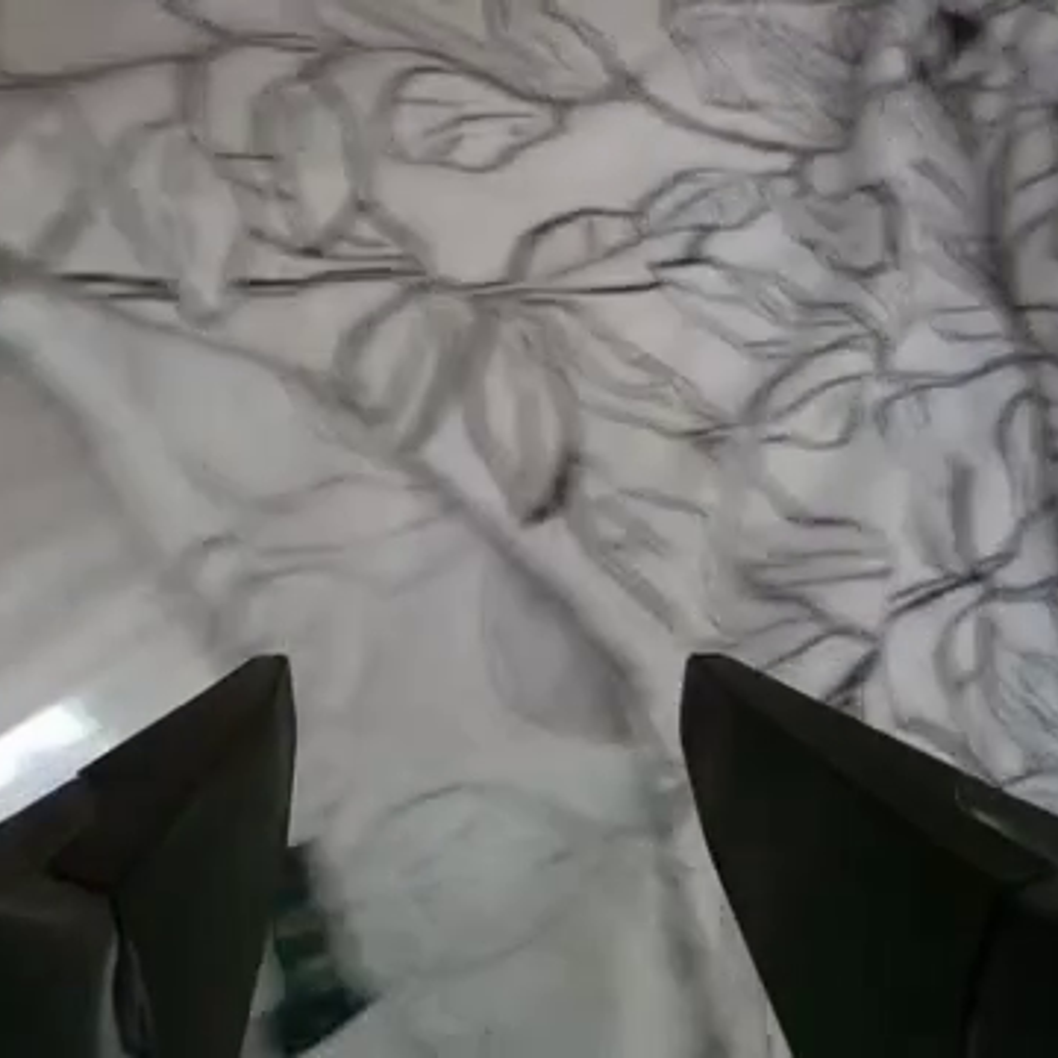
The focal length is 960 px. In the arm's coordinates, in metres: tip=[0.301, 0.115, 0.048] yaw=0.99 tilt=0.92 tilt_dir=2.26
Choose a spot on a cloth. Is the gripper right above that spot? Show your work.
Cloth: pixel (615, 333)
Where the gripper would land: (355, 799)
Error right in the image: about 0.052 m
Error up in the image: about 0.100 m
Image right, in the arm's axes = (cos(yaw), sin(yaw)) = (cos(0.99), sin(0.99)) = (0.549, 0.836)
Image up, in the arm's axes = (-sin(yaw), cos(yaw)) = (-0.836, 0.549)
Move = error right * image right + error up * image up = 0.052 * (0.549, 0.836) + 0.100 * (-0.836, 0.549) = (-0.055, 0.098) m
Target = tip + move = (0.301, 0.115) + (-0.055, 0.098) = (0.246, 0.213) m
Distance to move = sqrt((-0.055)^2 + 0.098^2) = 0.112 m
Lined up (within 0.02 m)? 0.112 >= 0.02, so no
